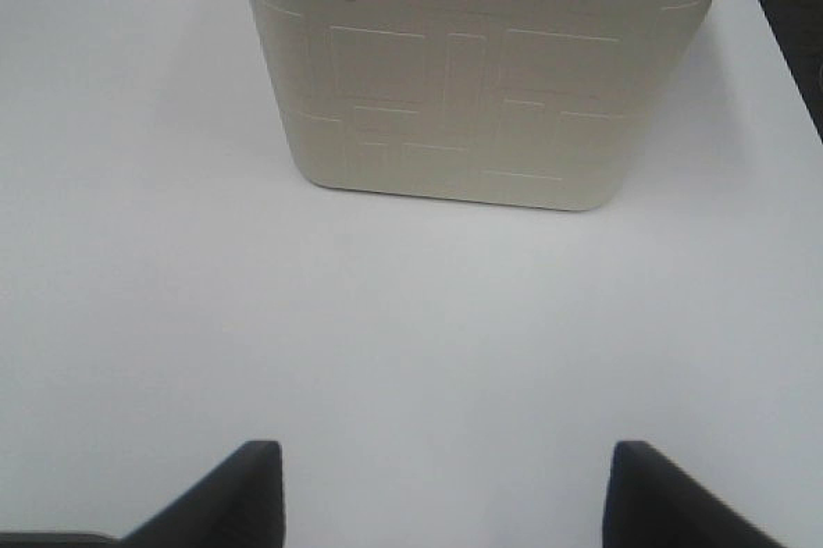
How far should the fingers shift up or down, in the wrist frame, to be in line with the beige basket at (480, 100)?
A: 4.4 centimeters up B: 4.4 centimeters down
A: 4.4 centimeters up
How much do the fingers need to go left or right to get in line with the beige basket at (480, 100)?
A: 2.5 centimeters right B: 2.5 centimeters left
A: 2.5 centimeters right
If the hand keeps moving straight where it points, how far until the fingertips are level with the beige basket at (480, 100)?
A: 14.4 centimeters B: 115.7 centimeters C: 28.8 centimeters D: 57.8 centimeters
C: 28.8 centimeters
